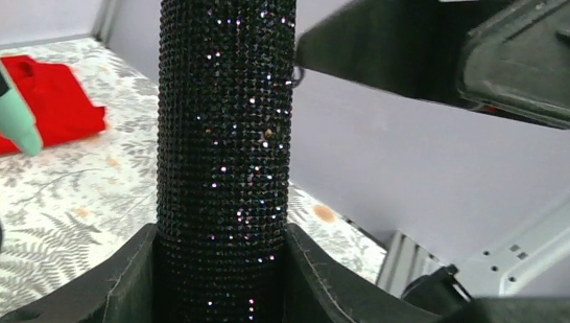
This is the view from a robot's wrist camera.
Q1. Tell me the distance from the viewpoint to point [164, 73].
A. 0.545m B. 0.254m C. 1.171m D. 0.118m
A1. D

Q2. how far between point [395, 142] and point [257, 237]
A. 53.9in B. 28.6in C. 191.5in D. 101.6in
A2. B

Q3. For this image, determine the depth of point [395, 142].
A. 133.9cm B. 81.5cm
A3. B

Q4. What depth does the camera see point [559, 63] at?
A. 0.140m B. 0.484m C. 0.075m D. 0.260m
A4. A

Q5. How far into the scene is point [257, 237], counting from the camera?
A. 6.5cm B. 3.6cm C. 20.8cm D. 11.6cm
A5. D

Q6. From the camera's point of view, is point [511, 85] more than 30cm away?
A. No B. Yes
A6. A

